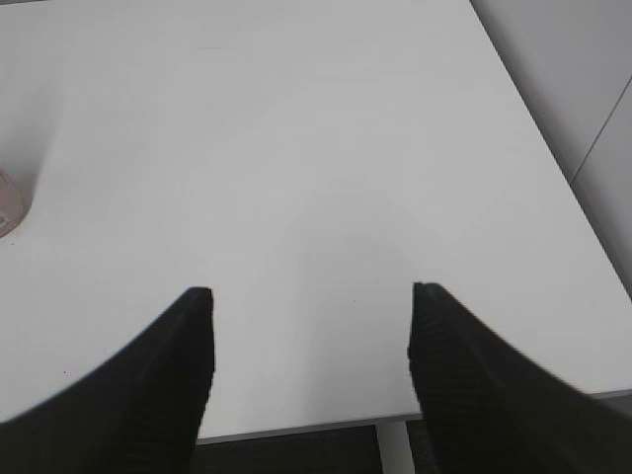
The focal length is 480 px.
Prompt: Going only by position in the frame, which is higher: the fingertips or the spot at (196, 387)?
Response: The fingertips.

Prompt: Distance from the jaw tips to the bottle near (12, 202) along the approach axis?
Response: 0.281 meters.

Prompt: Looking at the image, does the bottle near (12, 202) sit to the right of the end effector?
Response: No.

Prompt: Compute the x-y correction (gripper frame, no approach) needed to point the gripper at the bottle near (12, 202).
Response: Left 0.244 meters, down 0.082 meters.

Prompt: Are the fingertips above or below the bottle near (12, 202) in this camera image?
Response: Below.

